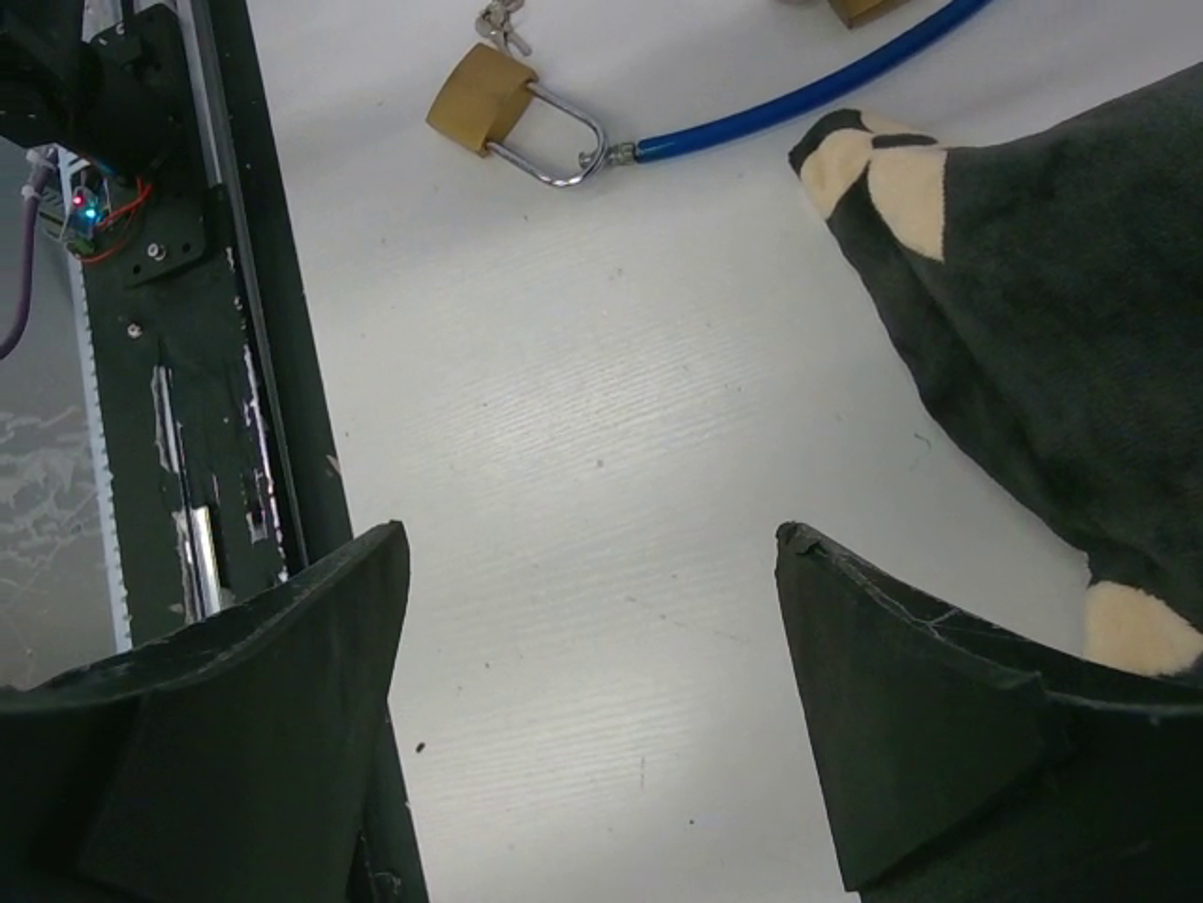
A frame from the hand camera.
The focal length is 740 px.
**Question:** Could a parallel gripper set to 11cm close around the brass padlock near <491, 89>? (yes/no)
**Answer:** yes

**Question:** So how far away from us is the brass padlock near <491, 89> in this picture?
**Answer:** 41.7cm

